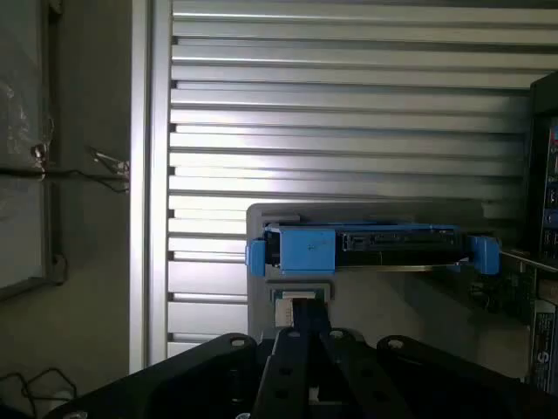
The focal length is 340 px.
Find the real distance, not the image one, between the slatted table @ (288,188) and point (79,314). Answer in centimeters. Digits only. -> 116.4
does the camera sit more than 200 cm from point (28,16) -> no
How far away does the slatted table @ (288,188) sit from the point where this was shot in centimeters? Digits only. -> 31.8
What is the true 3D distance from point (285,314) to point (166,316) in centimeters? Digits only. -> 11.6
At what distance from the camera does point (166,316) appear in centimeters? Digits only. -> 32.8
I'd like the distance from the camera to point (79,314). Answer in centimeters. Digits only. -> 117.4
Which is closer to the camera if you compare point (96,329) and point (199,24)? -> point (199,24)
